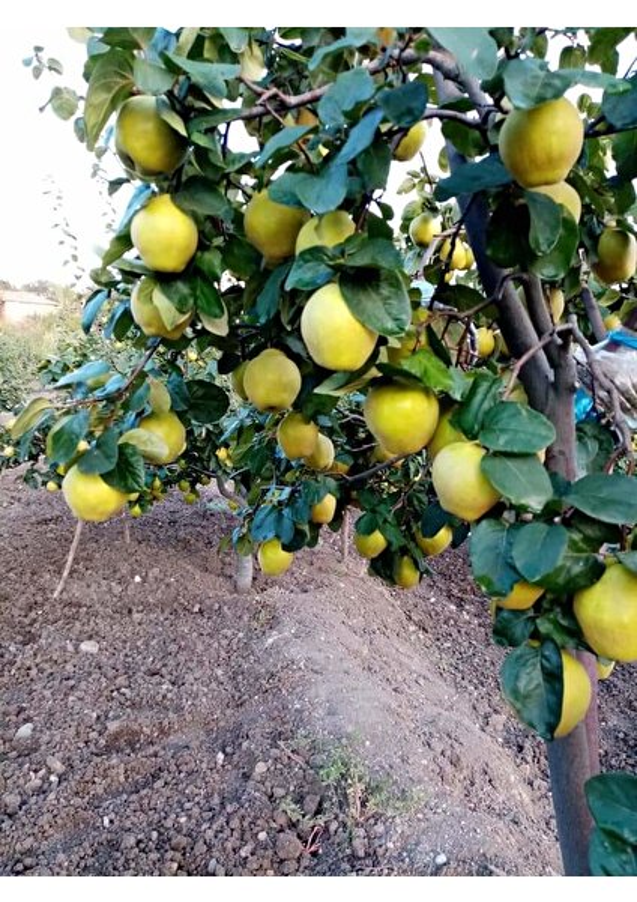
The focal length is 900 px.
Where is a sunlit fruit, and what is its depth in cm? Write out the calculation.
Position in the image: (541, 143)
Endpoints: (513, 176), (574, 107)
Apparent size = √((574 - 513)² + (176 - 107)²) = 92 px
Actual size ≈ 8.4 cm
Distance = focal length × actual size / apparent size = 900 × 8.4 / 92 = 82.2 cm
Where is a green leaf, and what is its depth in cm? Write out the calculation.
Position in the image: (107, 90)
Endpoints: (87, 148), (122, 50)
Apparent size = √((122 - 87)² + (148 - 50)²) = 104 px
Actual size ≈ 10.3 cm
Distance = focal length × actual size / apparent size = 900 × 10.3 / 104 = 89.1 cm
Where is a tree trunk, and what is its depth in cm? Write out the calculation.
Position in the image: (561, 459)
Endpoints: (452, 86), (585, 874)
Apparent size = √((585 - 452)² + (874 - 86)²) = 799 px
Actual size ≈ 91.2 cm
Distance = focal length × actual size / apparent size = 900 × 91.2 / 799 = 102.7 cm
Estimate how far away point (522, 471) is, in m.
0.819
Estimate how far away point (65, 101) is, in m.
1.172
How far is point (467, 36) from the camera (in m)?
0.750
